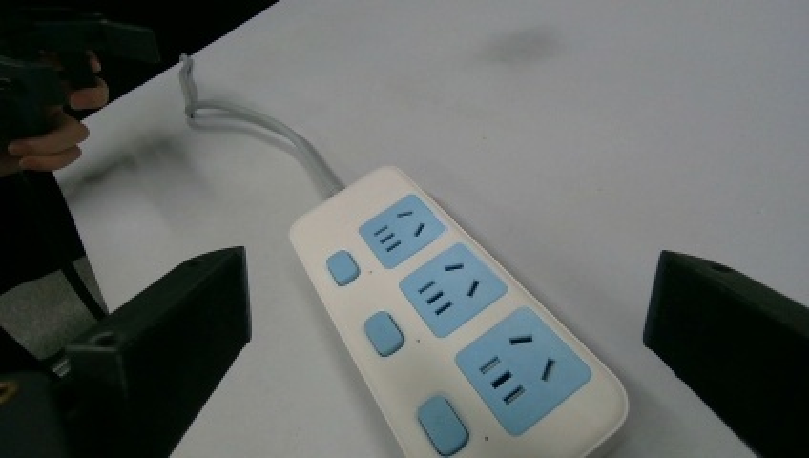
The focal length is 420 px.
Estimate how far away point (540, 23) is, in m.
0.33
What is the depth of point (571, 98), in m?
0.27
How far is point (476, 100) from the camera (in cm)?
29.4
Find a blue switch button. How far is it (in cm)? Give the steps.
Position in the image: (441, 424)
Opposite edges: (428, 435), (457, 416)
Size in pixels = sqrt((457 - 428)^2 + (435 - 416)^2) = 35 px
True size: about 1.1 cm
Depth = focal length * true size / size in pixels = 420 * 1.1 / 35 = 13.2 cm
